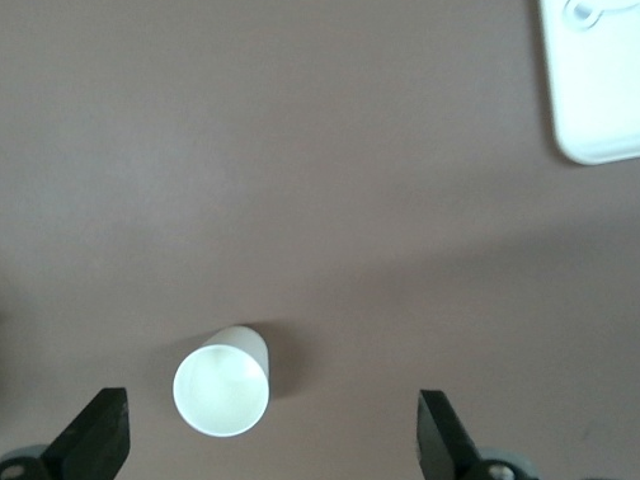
Report the depth value at the point at (448,451). Roughly 0.117 m from the viewpoint.
Depth to the point at (137,15), please. Looks like 0.433 m.
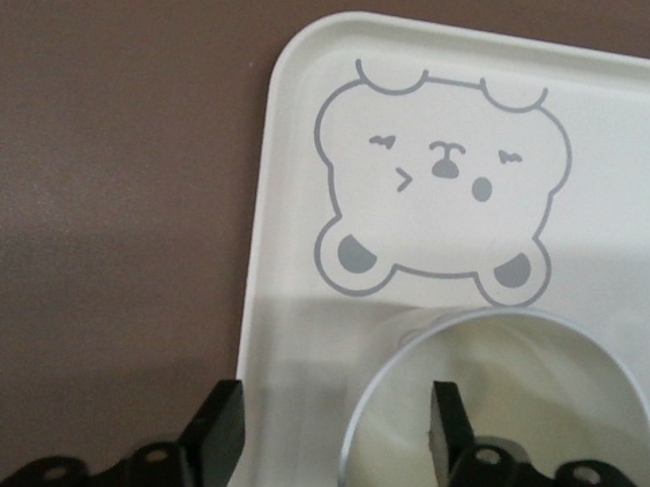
Report the depth value at the point at (112,208). Roughly 0.200 m from the viewpoint.
Depth to the point at (146,323), please. Looks like 0.200 m.
